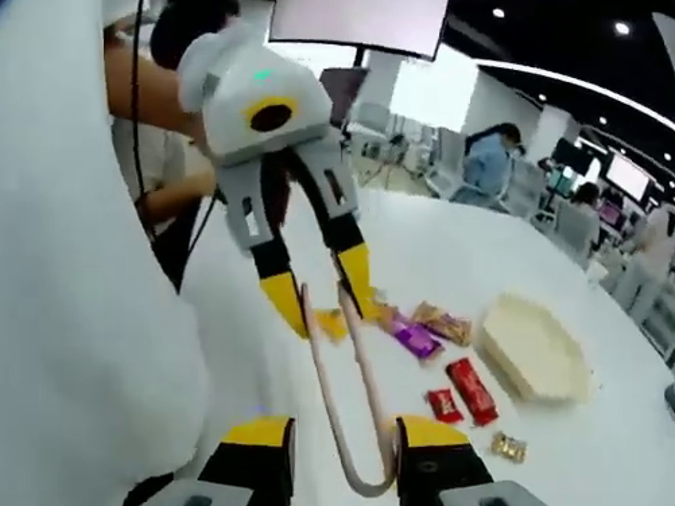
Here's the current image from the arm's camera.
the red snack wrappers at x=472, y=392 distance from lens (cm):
25.3
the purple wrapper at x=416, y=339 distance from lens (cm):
30.7
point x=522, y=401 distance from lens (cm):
26.0
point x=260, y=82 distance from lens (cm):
12.1
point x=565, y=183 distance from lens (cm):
280.9
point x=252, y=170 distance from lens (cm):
18.0
